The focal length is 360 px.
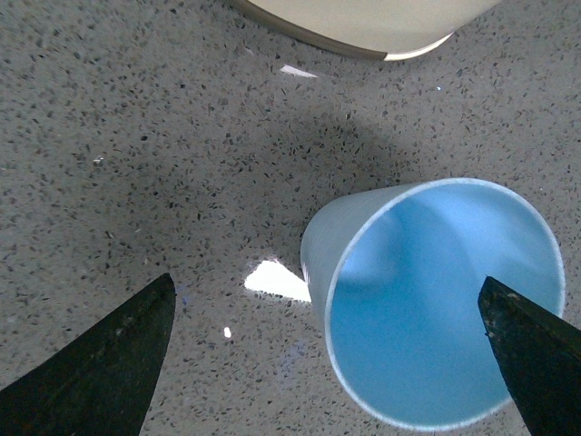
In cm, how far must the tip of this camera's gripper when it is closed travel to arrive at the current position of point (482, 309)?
4.5

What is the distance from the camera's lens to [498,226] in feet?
0.40

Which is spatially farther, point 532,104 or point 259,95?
point 532,104

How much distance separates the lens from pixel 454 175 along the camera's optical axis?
0.20 m

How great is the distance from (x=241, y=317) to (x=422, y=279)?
8.8cm

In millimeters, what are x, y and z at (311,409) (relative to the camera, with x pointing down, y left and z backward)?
(99, -12, -192)

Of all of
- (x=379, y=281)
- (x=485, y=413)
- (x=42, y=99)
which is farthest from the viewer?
(x=379, y=281)

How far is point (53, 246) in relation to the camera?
0.512ft

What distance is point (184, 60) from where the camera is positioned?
0.519 ft

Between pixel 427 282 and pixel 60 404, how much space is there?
0.472 feet

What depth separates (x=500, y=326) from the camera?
92 mm

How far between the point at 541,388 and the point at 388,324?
0.08 m

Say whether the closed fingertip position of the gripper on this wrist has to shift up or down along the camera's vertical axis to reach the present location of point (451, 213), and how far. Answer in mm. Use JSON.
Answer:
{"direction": "up", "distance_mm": 22}

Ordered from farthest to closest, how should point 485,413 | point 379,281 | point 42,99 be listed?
point 379,281 → point 42,99 → point 485,413

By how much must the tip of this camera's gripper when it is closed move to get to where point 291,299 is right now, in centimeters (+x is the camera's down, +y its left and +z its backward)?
(2.0, 0.9, -8.0)

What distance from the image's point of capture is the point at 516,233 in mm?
115

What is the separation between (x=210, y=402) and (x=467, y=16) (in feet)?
0.66

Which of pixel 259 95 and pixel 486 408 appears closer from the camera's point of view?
pixel 486 408

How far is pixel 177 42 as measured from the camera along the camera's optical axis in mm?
157

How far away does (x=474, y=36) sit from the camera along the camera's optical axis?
0.19 metres

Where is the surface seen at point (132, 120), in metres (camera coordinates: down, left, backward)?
(-0.045, 0.068, -0.157)

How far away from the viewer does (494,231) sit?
0.406 feet

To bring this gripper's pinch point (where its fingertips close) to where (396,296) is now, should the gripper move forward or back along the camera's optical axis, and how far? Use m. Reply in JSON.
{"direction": "forward", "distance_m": 0.070}

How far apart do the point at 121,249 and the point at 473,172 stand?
0.599ft

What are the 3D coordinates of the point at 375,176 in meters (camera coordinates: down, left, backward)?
(-0.024, -0.043, -0.183)

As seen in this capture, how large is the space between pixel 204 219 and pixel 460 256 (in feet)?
0.37
